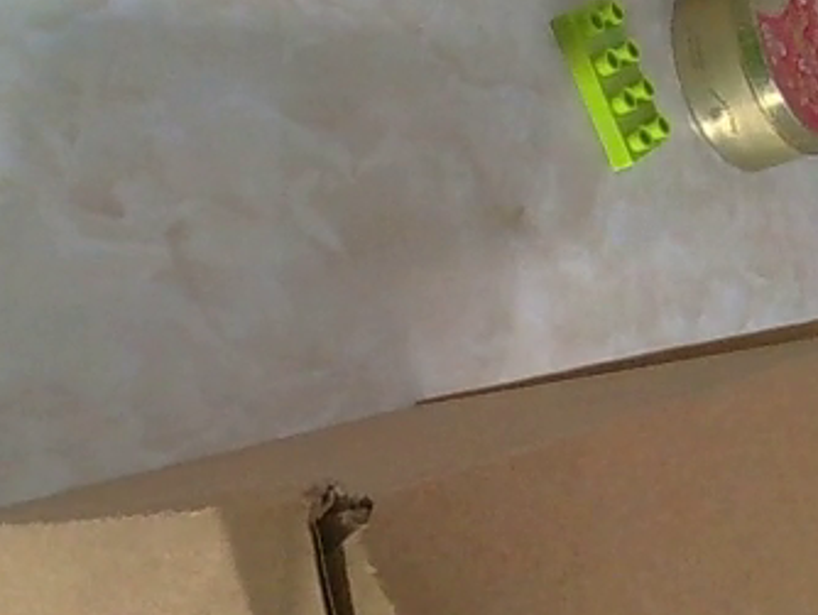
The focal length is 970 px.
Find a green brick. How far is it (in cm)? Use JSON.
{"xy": [611, 82], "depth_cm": 37.5}
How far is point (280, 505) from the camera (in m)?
0.10
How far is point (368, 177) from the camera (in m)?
0.30
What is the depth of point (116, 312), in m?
0.24
